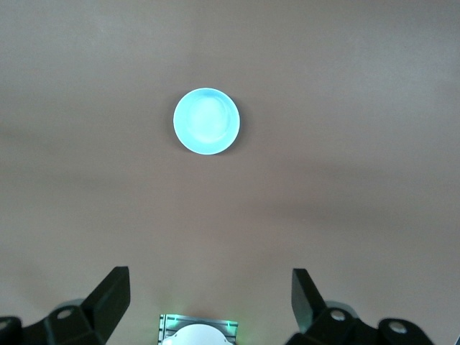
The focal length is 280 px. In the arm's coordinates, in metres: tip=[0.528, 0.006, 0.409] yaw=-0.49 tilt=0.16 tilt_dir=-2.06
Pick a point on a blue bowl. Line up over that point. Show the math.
Blue bowl: pixel (206, 116)
Where the gripper would land: (223, 151)
Offset right in the image: about -0.032 m
Offset up in the image: about 0.060 m
Image right, in the arm's axes = (cos(yaw), sin(yaw)) = (cos(-0.49), sin(-0.49)) = (0.882, -0.471)
Image up, in the arm's axes = (-sin(yaw), cos(yaw)) = (0.471, 0.882)
Move = offset right * image right + offset up * image up = -0.032 * (0.882, -0.471) + 0.060 * (0.471, 0.882) = (0.000, 0.068) m
Target = tip + move = (0.528, 0.006) + (0.000, 0.068) = (0.528, 0.074) m
Length of the move = sqrt(0.000^2 + 0.068^2) = 0.068 m
Lined up to begin with (within 0.02 m)? 0.068 >= 0.02, so no
